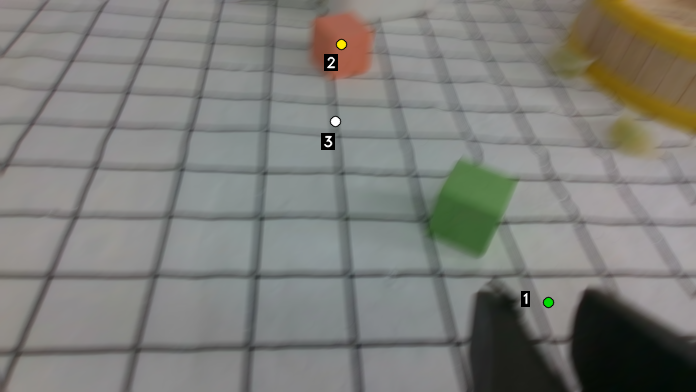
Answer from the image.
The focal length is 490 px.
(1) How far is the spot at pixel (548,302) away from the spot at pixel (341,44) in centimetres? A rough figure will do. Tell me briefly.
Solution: My estimate is 23 cm.
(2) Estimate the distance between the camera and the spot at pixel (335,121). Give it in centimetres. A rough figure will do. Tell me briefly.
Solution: It's about 35 cm away.
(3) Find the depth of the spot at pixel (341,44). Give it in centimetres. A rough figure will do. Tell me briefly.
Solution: Roughly 37 cm from the viewpoint.
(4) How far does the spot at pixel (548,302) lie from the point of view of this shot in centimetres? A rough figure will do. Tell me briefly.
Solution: Roughly 26 cm from the viewpoint.
